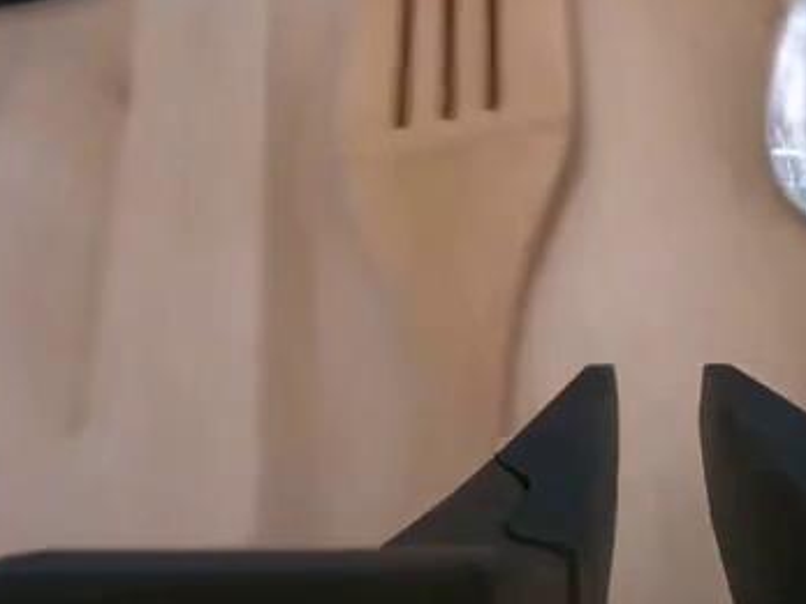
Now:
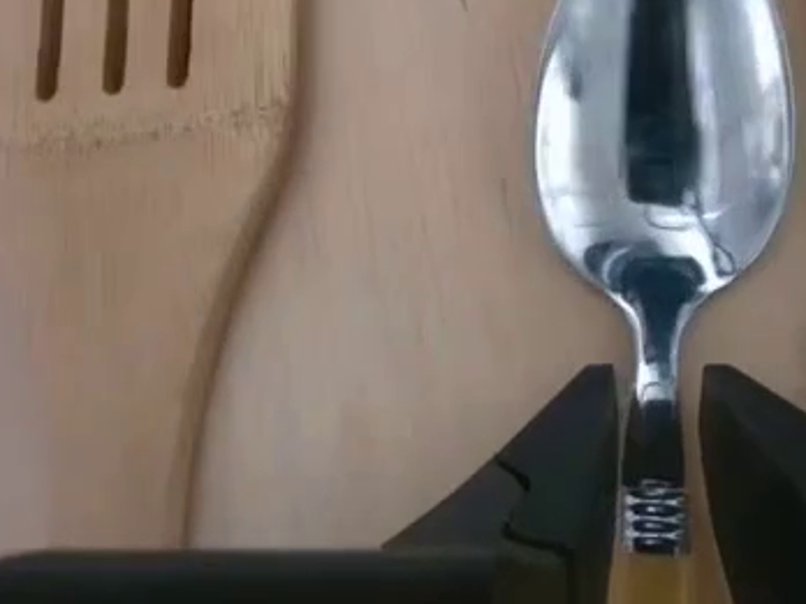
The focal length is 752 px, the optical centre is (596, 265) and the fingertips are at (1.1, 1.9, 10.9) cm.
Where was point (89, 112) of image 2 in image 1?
[429, 134]
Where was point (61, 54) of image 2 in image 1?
[409, 100]
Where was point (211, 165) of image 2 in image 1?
[518, 162]
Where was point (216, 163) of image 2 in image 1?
[521, 160]
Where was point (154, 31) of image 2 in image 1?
[473, 80]
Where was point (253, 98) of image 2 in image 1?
[545, 115]
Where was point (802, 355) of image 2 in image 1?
out of view
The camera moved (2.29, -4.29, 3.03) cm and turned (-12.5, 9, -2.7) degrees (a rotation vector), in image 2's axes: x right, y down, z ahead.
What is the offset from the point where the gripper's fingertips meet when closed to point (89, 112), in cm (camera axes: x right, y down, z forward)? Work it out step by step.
Same point in image 1: (429, 134)
Lens distortion: small
Without the rotation = (429, 134) rotated by (12.5, -9, 2.7) degrees = (294, -69)
Disparity in x = 294 − 89 = 205 px
Pixels from centre = 294 − 596 = -302 px
Depth = (focal length × move right − pixels from centre × move ahead) ÷ disparity = (752 × 2.29 − (-302) × 3.03) ÷ 205 = (1722.08 − (-915.06)) ÷ 205 = 2637.14 ÷ 205 = 12.9 cm
Right of the camera = (x − centre x) × depth ÷ focal length = (89 − 596) × 12.9 ÷ 752 = -8.7 cm
Down from the camera = (y − centre y) × depth ÷ focal length = (112 − 265) × 12.9 ÷ 752 = -2.6 cm
Offset = (right, down, depth) − fingertips = (-8.7, -2.6, 12.9) − (1.1, 1.9, 10.9) = (-9.8, -4.5, 2.0) cm
Would the fingertips close on that exact spot? no
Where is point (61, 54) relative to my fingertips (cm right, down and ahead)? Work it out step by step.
Same point in image 1: (409, 100)
Lens distortion: small
Without the rotation = (409, 100) rotated by (12.5, -9, 2.7) degrees = (269, -112)
Disparity in x = 269 − 61 = 208 px
Pixels from centre = 269 − 596 = -327 px
Depth = (focal length × move right − pixels from centre × move ahead) ÷ disparity = (752 × 2.29 − (-327) × 3.03) ÷ 208 = (1722.08 − (-990.81)) ÷ 208 = 2712.89 ÷ 208 = 13.0 cm
Right of the camera ≈ -9.4 cm
Down from the camera ≈ -3.7 cm
Offset = (right, down, depth) − fingertips = (-9.4, -3.7, 13.0) − (1.1, 1.9, 10.9) = (-10.5, -5.6, 2.1) cm
Would the fingertips close on that exact spot? no
